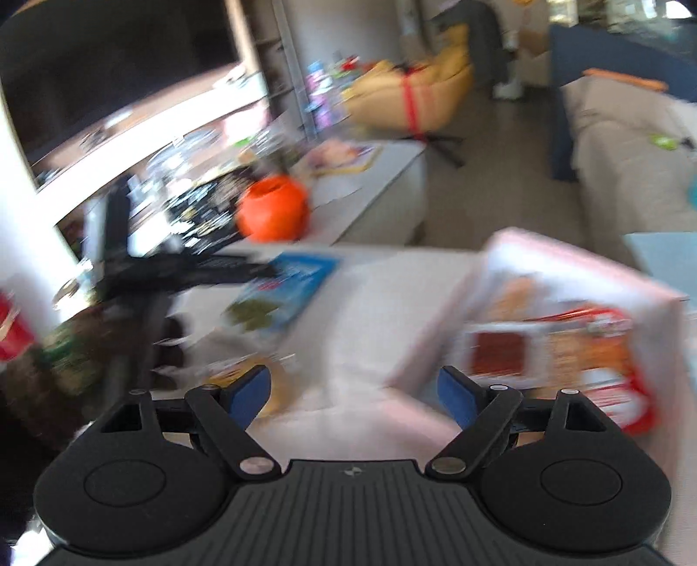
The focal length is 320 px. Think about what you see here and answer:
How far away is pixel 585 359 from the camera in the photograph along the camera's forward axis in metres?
0.20

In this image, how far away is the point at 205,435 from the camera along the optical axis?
0.07 metres

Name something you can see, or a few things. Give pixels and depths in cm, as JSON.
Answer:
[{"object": "pink box", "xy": [545, 261], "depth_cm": 26.3}, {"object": "yellowish packet", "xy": [282, 389], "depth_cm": 26.0}]

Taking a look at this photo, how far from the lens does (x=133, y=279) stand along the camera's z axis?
0.735ft

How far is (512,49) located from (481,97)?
1066mm

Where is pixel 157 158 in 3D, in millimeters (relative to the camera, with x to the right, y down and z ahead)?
(-511, -351, 678)

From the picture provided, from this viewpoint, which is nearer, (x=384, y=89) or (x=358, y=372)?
(x=358, y=372)

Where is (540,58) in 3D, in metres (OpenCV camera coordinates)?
(1.523, -1.922, 1.793)

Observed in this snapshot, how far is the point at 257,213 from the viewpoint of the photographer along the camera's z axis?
612mm

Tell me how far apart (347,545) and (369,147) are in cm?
113.1

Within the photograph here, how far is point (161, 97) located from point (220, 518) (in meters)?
2.25

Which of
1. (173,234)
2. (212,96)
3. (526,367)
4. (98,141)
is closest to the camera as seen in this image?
(526,367)

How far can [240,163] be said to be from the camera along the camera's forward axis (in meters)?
0.67

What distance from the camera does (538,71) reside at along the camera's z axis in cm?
191.2

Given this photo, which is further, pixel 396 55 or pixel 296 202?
pixel 396 55

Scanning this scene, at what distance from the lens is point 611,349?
0.658 ft

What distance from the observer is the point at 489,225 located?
1301mm

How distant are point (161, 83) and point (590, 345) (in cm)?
230.3
